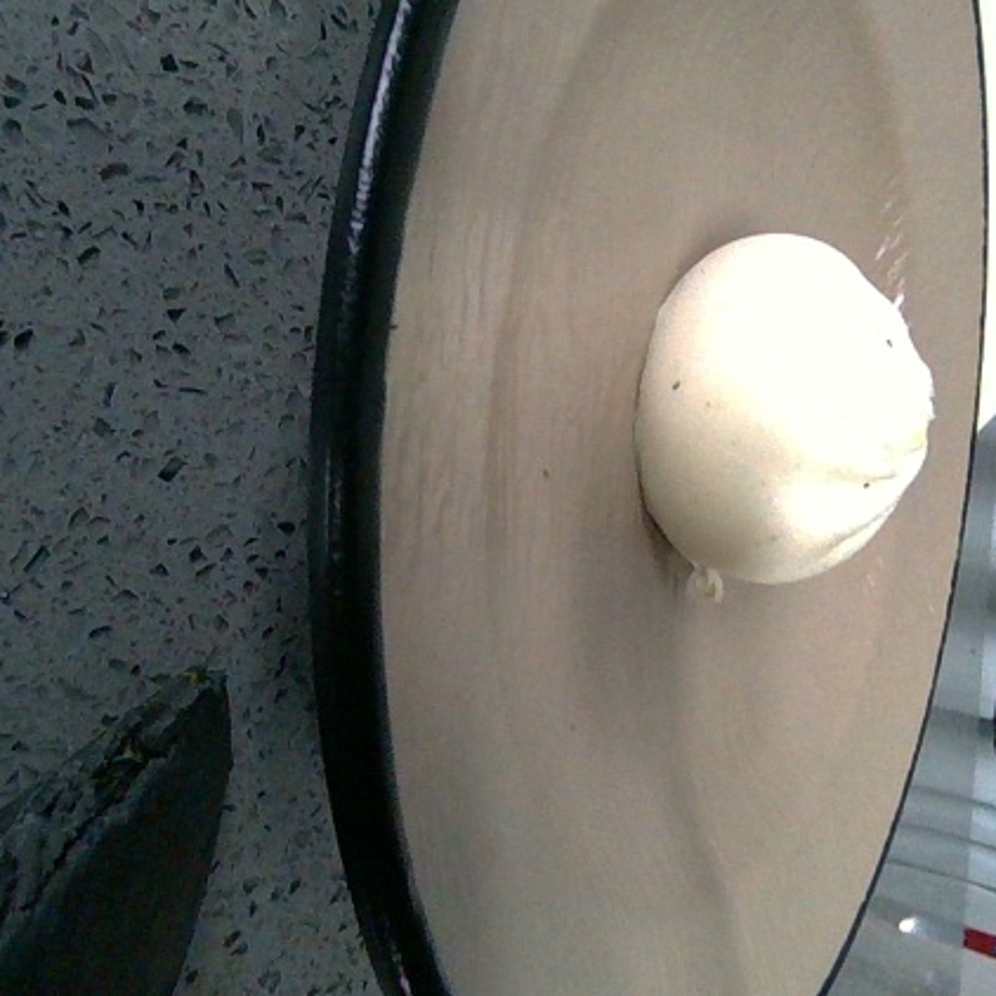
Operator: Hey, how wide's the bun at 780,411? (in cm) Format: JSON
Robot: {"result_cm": 4.5}
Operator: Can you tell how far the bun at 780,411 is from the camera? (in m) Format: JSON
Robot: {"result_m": 0.133}
